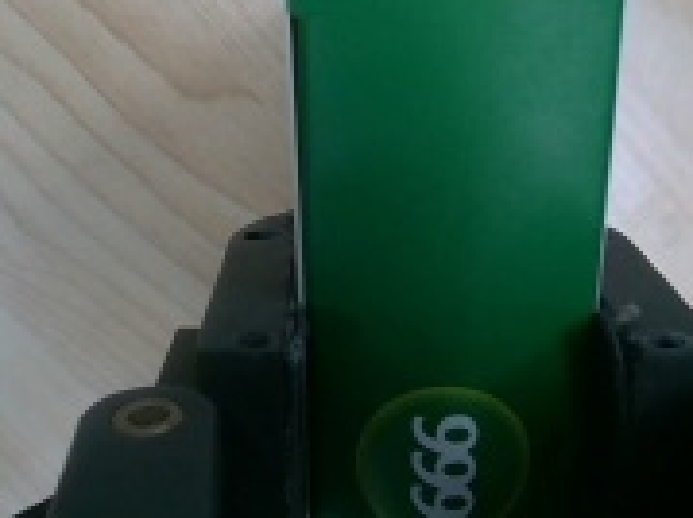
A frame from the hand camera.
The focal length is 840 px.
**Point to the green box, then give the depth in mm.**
(451, 257), 84 mm

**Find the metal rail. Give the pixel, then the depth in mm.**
Not in this picture

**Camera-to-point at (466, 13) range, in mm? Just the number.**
77

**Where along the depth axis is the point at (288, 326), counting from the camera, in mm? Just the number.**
85

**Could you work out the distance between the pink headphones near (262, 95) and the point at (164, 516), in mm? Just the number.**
Not visible

